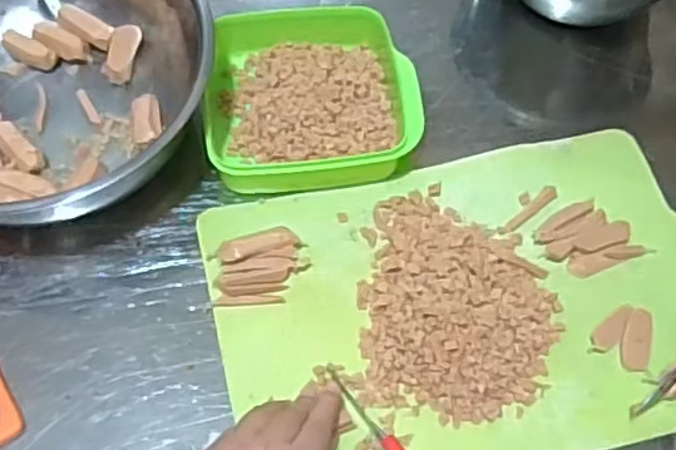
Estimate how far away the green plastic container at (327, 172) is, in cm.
56.2
